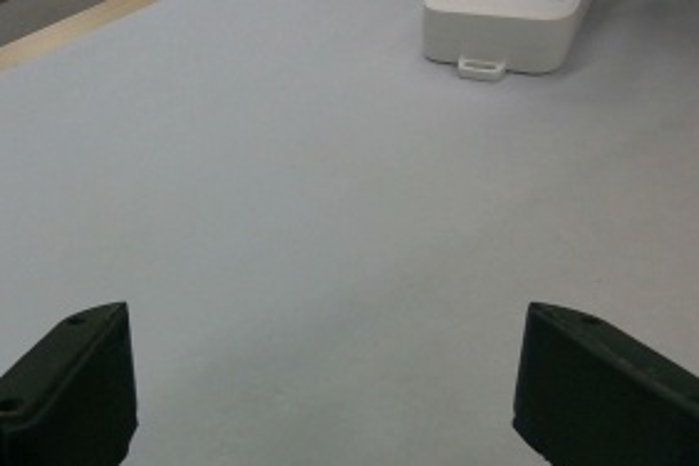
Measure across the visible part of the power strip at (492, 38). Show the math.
Real span ~ 6.9 cm
Edge pixels: (422, 38), (573, 38)
Span in pixels = 573 - 422 = 151 px
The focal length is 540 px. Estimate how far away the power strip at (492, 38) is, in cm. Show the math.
Distance from the camera = focal length * real span / span in pixels = 540 * 6.9 / 151 = 24.7 cm
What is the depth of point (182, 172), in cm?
26.2
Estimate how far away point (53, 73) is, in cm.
35.3
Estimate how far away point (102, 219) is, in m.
0.251
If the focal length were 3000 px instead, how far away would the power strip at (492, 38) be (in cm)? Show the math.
Distance from the camera = focal length * real span / span in pixels = 3000 * 6.9 / 151 = 137.1 cm
